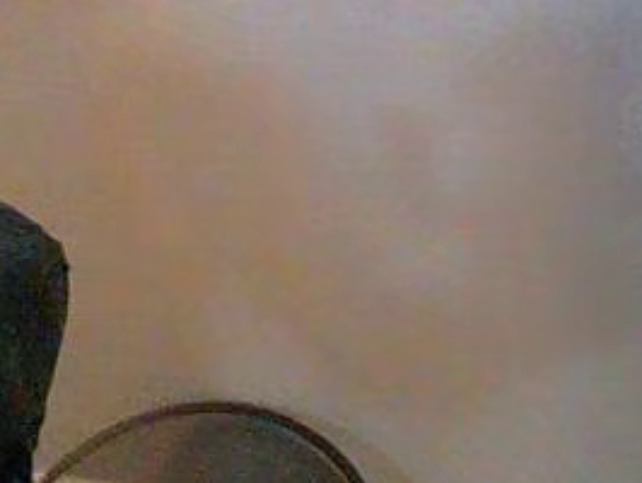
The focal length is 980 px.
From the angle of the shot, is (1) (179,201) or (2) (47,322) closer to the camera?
(2) (47,322)

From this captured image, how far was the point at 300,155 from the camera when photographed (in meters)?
0.492

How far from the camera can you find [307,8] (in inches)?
16.75

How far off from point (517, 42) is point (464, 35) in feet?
0.074

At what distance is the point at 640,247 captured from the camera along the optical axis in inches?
18.79

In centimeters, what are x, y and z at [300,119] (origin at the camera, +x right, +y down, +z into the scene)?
(-1.0, -6.0, 47.4)

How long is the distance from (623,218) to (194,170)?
219 mm

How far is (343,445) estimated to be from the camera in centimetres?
67.7

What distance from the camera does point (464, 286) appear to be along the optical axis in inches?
20.92

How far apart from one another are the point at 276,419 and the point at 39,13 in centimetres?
30.5

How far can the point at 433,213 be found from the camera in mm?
498

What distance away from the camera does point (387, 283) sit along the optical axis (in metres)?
0.545

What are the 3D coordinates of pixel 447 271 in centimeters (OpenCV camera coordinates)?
(6.8, 1.6, 52.5)

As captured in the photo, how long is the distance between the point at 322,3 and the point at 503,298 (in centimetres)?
19.8

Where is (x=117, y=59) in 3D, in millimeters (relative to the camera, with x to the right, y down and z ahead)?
(-100, -89, 473)

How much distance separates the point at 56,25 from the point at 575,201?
26.4cm

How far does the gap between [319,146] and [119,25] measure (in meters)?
0.113

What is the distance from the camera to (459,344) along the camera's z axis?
568mm

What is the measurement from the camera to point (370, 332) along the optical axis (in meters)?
0.578
